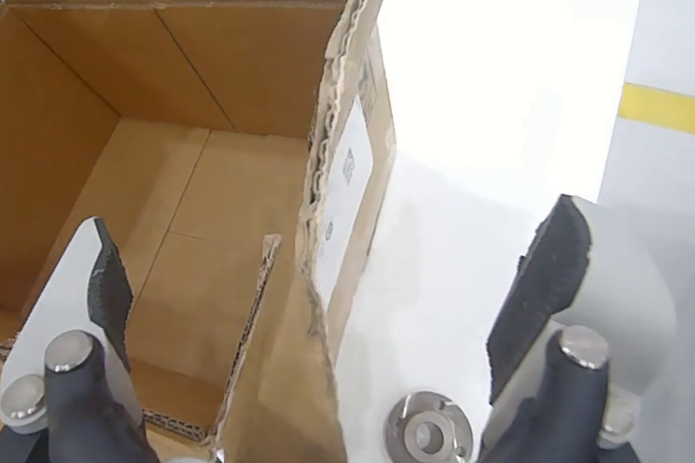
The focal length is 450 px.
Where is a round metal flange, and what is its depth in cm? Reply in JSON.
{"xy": [428, 431], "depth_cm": 29.7}
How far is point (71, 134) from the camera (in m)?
0.43
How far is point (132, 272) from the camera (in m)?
0.40
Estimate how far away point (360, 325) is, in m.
0.34
